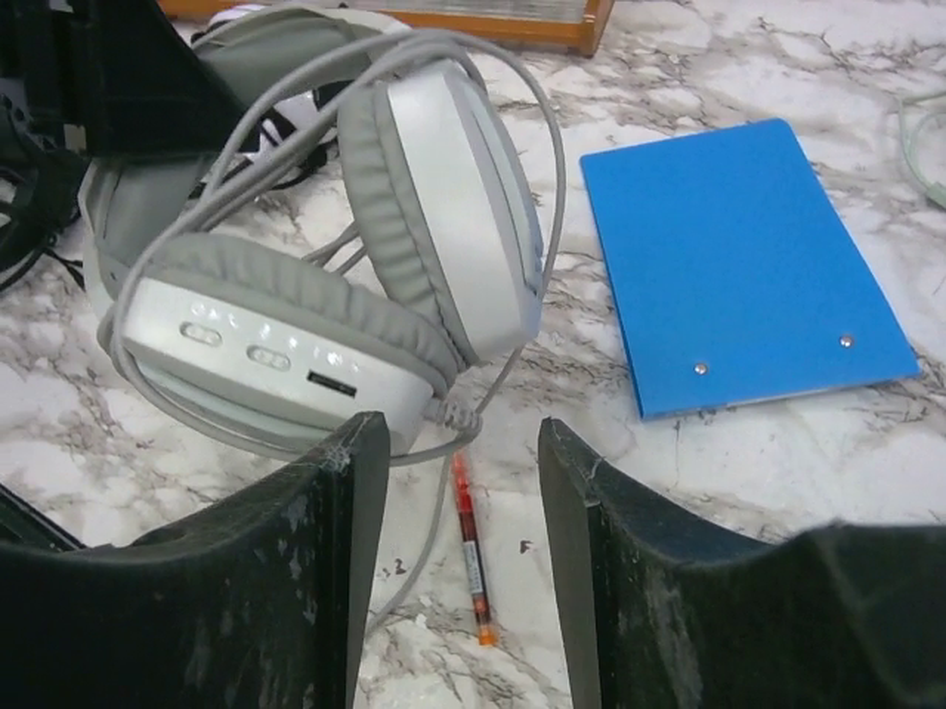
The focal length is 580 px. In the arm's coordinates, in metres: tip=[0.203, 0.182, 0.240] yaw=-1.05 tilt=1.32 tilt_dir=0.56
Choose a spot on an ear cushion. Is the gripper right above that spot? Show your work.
Ear cushion: pixel (268, 281)
Where the gripper would land: (528, 552)
Error right in the picture ~ -0.055 m
Error up in the picture ~ 0.047 m
Picture right, in the arm's axes = (cos(yaw), sin(yaw)) = (cos(-1.05), sin(-1.05)) = (0.498, -0.867)
Picture up, in the arm's axes = (-sin(yaw), cos(yaw)) = (0.867, 0.498)
Move = error right * picture right + error up * picture up = -0.055 * (0.498, -0.867) + 0.047 * (0.867, 0.498) = (0.013, 0.071) m
New position = tip + move = (0.203, 0.182) + (0.013, 0.071) = (0.216, 0.253) m
Length of the move = sqrt(0.013**2 + 0.071**2) = 0.072 m
Lined up (within 0.02 m)? 0.072 >= 0.02, so no
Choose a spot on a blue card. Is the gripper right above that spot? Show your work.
Blue card: pixel (750, 299)
Where the gripper would land: (528, 552)
Error right in the picture ~ 0.154 m
Error up in the picture ~ 0.150 m
Picture right, in the arm's axes = (cos(yaw), sin(yaw)) = (cos(-1.05), sin(-1.05)) = (0.498, -0.867)
Picture up, in the arm's axes = (-sin(yaw), cos(yaw)) = (0.867, 0.498)
Move = error right * picture right + error up * picture up = 0.154 * (0.498, -0.867) + 0.150 * (0.867, 0.498) = (0.207, -0.059) m
New position = tip + move = (0.203, 0.182) + (0.207, -0.059) = (0.410, 0.123) m
Length of the move = sqrt(0.207**2 + (-0.059)**2) = 0.215 m
Lined up (within 0.02 m)? 0.215 >= 0.02, so no
